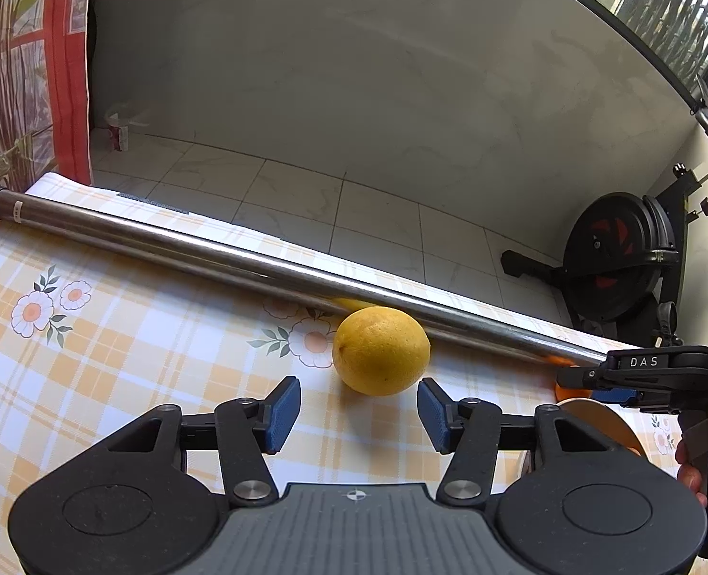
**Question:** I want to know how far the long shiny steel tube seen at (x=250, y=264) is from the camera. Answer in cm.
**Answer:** 23.7 cm

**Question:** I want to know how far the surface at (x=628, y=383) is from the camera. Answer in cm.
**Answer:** 18.1 cm

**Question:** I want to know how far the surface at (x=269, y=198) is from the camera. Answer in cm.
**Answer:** 109.5 cm

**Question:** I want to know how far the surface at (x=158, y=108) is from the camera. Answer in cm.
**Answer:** 105.3 cm

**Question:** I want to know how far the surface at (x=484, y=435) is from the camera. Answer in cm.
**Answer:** 8.0 cm

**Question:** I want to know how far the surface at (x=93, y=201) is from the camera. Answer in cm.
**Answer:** 26.3 cm

